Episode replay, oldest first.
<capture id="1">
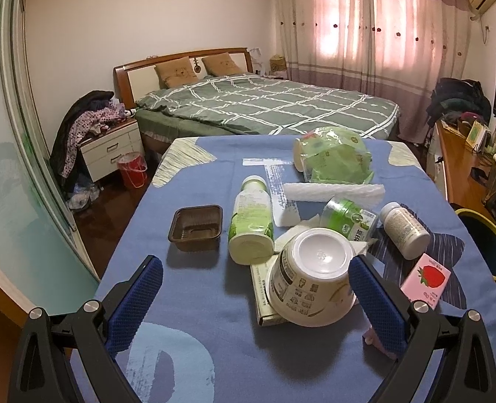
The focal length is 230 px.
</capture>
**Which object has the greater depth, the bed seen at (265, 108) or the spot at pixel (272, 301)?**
It's the bed seen at (265, 108).

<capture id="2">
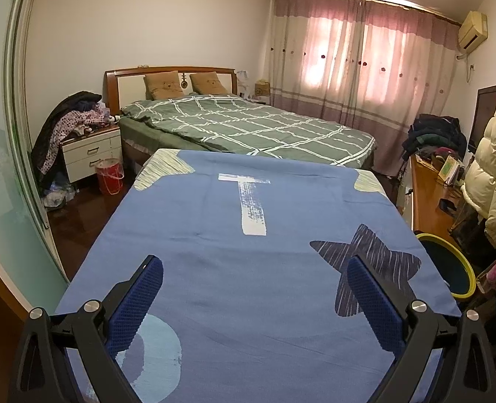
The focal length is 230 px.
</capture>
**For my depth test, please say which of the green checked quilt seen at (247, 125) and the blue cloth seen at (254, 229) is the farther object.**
The farther one is the green checked quilt.

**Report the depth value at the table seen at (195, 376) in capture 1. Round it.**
Roughly 16 centimeters.

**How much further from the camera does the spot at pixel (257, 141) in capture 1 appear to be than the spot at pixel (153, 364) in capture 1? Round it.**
Approximately 35 centimeters.

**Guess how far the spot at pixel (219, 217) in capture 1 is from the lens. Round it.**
Somewhere near 30 centimeters.

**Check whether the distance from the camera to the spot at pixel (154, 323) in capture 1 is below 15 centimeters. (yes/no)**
no

